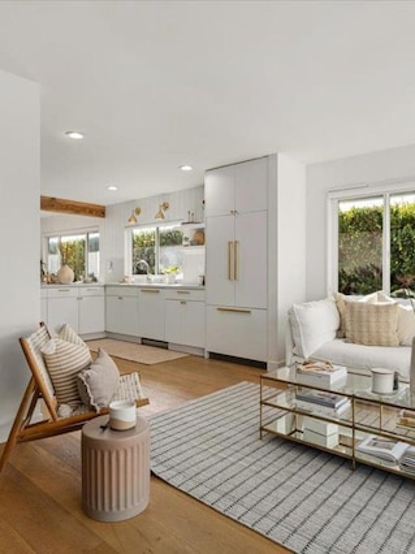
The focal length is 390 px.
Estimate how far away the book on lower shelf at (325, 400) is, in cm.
240.0
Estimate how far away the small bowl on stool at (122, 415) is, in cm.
181.0
